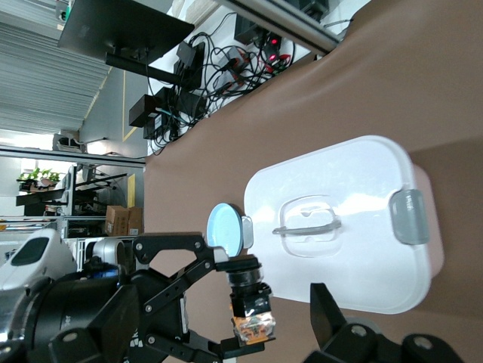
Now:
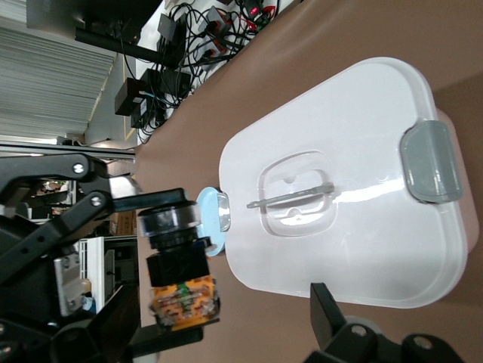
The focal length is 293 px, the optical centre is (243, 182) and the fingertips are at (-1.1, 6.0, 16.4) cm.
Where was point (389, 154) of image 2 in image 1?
[382, 207]
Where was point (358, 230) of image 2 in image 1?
[358, 257]
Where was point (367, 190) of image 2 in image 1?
[365, 230]
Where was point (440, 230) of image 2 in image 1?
[414, 262]
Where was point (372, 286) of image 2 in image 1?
[366, 298]
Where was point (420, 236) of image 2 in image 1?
[401, 265]
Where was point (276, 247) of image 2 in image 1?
[293, 264]
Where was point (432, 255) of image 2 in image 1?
[408, 279]
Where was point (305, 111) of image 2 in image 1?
[320, 164]
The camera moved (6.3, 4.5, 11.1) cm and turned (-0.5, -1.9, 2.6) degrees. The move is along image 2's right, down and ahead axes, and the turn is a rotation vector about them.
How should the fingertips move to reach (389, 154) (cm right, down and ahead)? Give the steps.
Match in image 1: (382, 207)
Lens distortion: small
With the camera's turn undone = (382, 207) rotated by (0.5, 1.9, -2.6) degrees = (395, 198)
Disparity in y = 198 − 154 = 44 px
Pixels from centre = 198 − 182 = 16 px
Depth = (focal length × move down − pixels from centre × move ahead) ÷ disparity = (293 × 4.5 − 16 × 11.1) ÷ 44 = (1318.5 − 177.6) ÷ 44 = 1140.9 ÷ 44 = 25.9 cm
Right of the camera = (x − centre x) × depth ÷ focal length = (389 − 243) × 25.9 ÷ 293 = 12.9 cm
Down from the camera = (y − centre y) × depth ÷ focal length = (154 − 182) × 25.9 ÷ 293 = -2.5 cm
Offset = (right, down, depth) − fingertips = (12.9, -2.5, 25.9) − (-1.1, 6.0, 16.4) = (14.0, -8.5, 9.5) cm
Between the fingers? no
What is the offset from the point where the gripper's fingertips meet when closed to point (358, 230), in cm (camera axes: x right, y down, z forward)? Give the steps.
Match in image 1: (358, 257)
Lens distortion: small
With the camera's turn undone = (358, 257) rotated by (0.5, 1.9, -2.6) degrees = (372, 250)
Disparity in y = 250 − 230 = 20 px
Pixels from centre = 250 − 182 = 68 px
Depth = (focal length × move down − pixels from centre × move ahead) ÷ disparity = (293 × 4.5 − 68 × 11.1) ÷ 20 = (1318.5 − 754.8) ÷ 20 = 563.7 ÷ 20 = 28.2 cm
Right of the camera = (x − centre x) × depth ÷ focal length = (358 − 243) × 28.2 ÷ 293 = 11.1 cm
Down from the camera = (y − centre y) × depth ÷ focal length = (230 − 182) × 28.2 ÷ 293 = 4.6 cm
Offset = (right, down, depth) − fingertips = (11.1, 4.6, 28.2) − (-1.1, 6.0, 16.4) = (12.2, -1.4, 11.8) cm
Between the fingers? no
